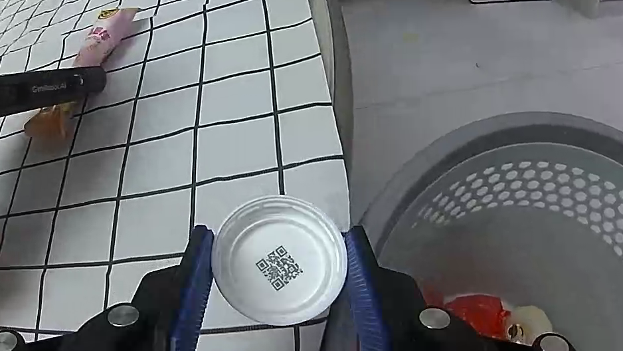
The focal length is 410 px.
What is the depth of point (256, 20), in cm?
28.4
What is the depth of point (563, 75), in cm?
106.7
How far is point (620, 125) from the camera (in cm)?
91.7
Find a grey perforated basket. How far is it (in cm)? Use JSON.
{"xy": [554, 213], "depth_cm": 26.1}
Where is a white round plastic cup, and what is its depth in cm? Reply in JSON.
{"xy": [277, 248], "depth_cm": 12.4}
